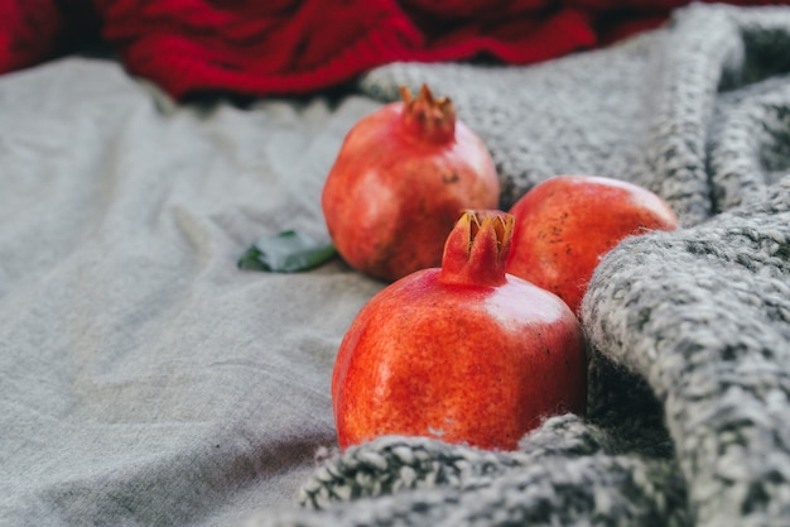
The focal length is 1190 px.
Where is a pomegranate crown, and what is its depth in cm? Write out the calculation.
Pixel: (478, 248)
Endpoints: (457, 282), (500, 211)
Span in the image = sqrt((500 - 457)**2 + (282 - 211)**2) = 83 px
Real span ~ 2.7 cm
Distance from the camera = focal length * real span / span in the image = 1190 * 2.7 / 83 = 38.7 cm
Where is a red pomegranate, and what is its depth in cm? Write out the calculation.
Pixel: (461, 350)
Endpoints: (335, 398), (569, 310)
Span in the image = sqrt((569 - 335)**2 + (398 - 310)**2) = 250 px
Real span ~ 7.8 cm
Distance from the camera = focal length * real span / span in the image = 1190 * 7.8 / 250 = 37.1 cm
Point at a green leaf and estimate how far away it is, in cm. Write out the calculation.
Pixel: (287, 253)
Endpoints: (239, 259), (335, 249)
Span in the image = sqrt((335 - 239)**2 + (259 - 249)**2) = 97 px
Real span ~ 4.8 cm
Distance from the camera = focal length * real span / span in the image = 1190 * 4.8 / 97 = 58.9 cm
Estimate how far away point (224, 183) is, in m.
0.686
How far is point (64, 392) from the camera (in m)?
0.470
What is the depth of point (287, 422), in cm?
44.8
